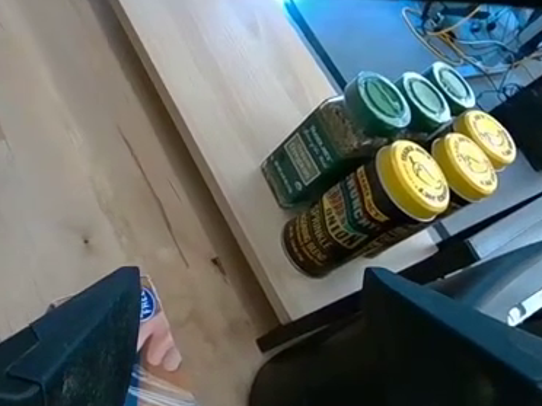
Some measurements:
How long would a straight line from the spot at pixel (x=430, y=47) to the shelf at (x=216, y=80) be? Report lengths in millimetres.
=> ~3357 millimeters
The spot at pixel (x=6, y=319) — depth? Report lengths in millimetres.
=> ~260 millimeters
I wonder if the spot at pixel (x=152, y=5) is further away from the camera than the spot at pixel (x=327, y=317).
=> yep
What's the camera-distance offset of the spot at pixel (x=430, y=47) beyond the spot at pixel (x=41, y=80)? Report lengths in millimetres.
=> ~3053 millimeters
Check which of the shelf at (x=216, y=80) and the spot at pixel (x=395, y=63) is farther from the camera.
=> the spot at pixel (x=395, y=63)
